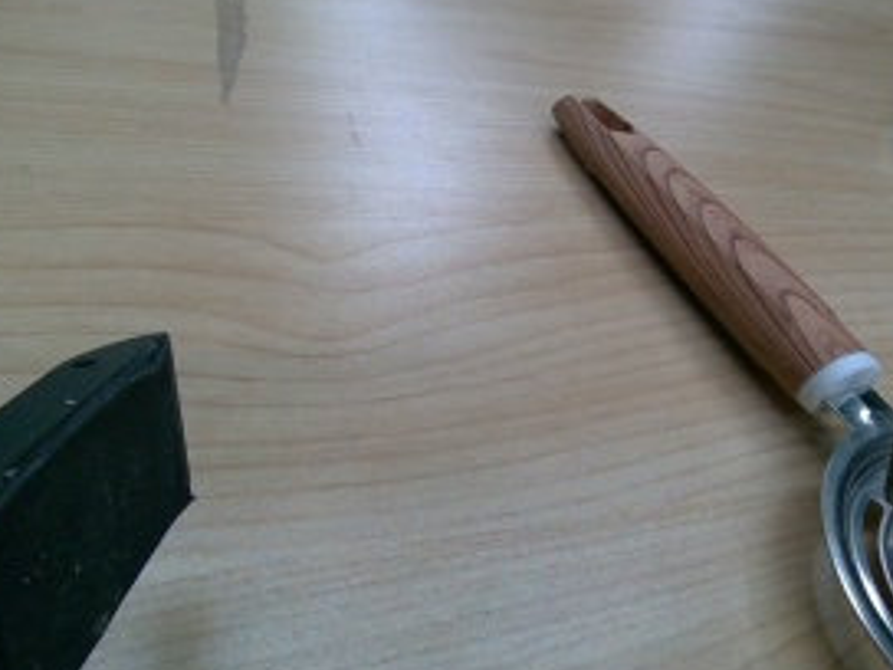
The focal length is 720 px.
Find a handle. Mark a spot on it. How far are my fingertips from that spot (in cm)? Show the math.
Where the fingertips would meet: at (524, 395), depth ~ 11.4 cm
Handle: at (783, 323), depth ~ 16.0 cm
Ahead = object depth - fingertip depth = 16.0 - 11.4 = 4.6 cm
Right of the fingertips ~ 6.2 cm
Down from the fingertips ~ -1.3 cm
Straight-line distance = sqrt(ahead**2 + right**2 + down**2) = sqrt(4.6**2 + 6.2**2 + (-1.3)**2) = 7.8 cm
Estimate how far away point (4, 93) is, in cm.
18.5
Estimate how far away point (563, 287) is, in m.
0.18
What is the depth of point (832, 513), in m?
0.13
